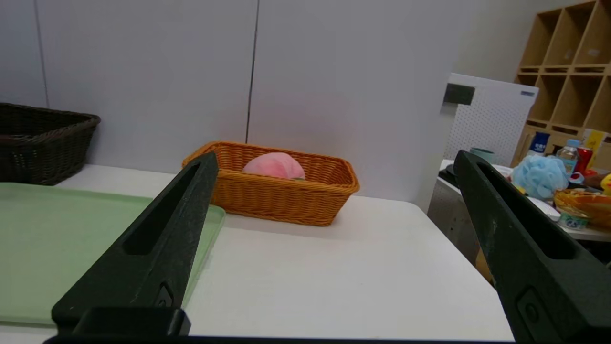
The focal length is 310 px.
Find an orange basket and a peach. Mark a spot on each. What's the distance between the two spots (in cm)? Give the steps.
Orange basket: pixel (281, 196), depth ≈ 50.3 cm
Peach: pixel (273, 165), depth ≈ 53.3 cm
Difference across the image ≈ 5.3 cm
Depth difference = 53.3 − 50.3 = 3.0 cm
Total distance = √(difference across the image² + depth difference²) = √(5.3² + 3.0²) = 6.1 cm
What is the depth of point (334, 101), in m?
0.643
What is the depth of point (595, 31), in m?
2.034
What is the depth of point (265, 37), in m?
0.596
